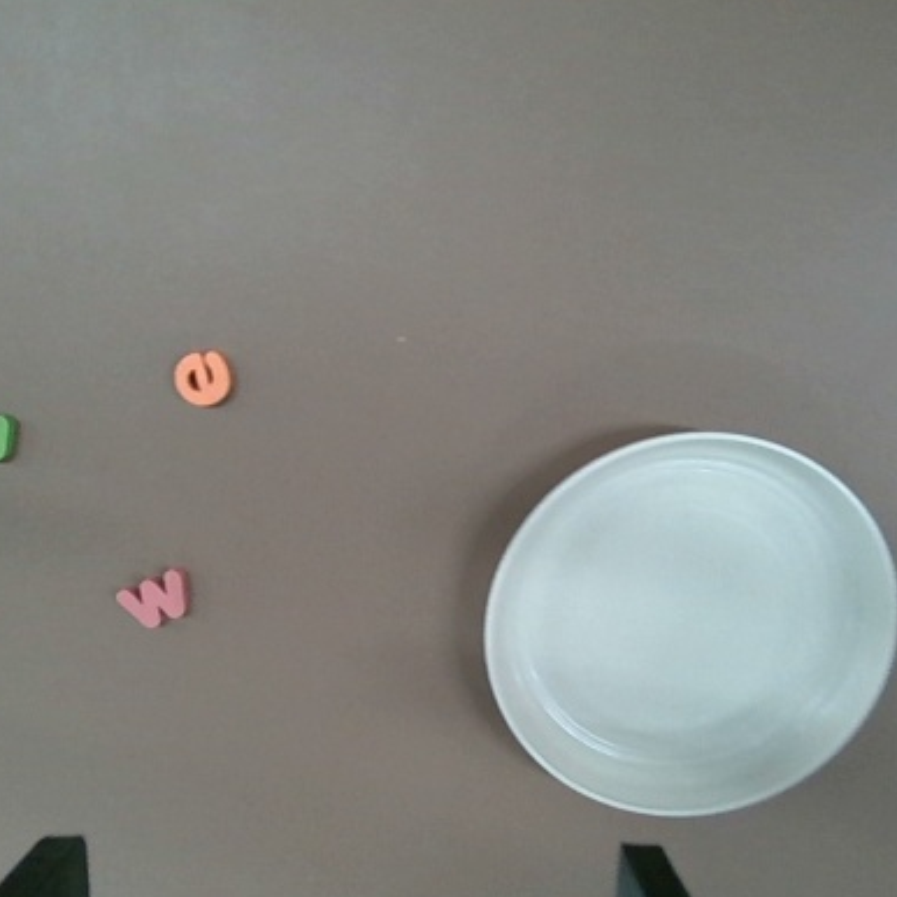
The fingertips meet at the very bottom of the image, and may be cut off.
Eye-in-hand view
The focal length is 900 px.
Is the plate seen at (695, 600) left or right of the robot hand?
right

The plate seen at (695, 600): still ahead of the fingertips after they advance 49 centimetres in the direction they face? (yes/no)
No.

